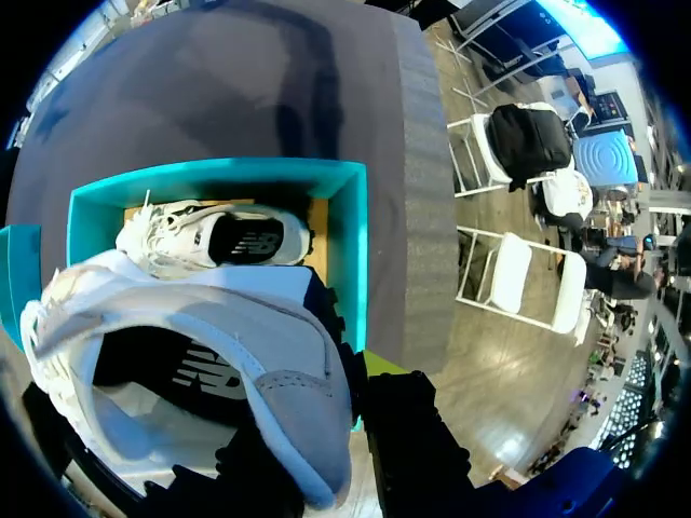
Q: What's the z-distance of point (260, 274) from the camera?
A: 0.110 m
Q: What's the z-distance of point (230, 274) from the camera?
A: 0.104 m
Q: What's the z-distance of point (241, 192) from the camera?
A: 0.264 m
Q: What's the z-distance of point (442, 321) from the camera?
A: 0.406 m
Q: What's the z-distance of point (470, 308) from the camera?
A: 1.427 m
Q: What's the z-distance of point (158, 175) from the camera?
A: 0.155 m
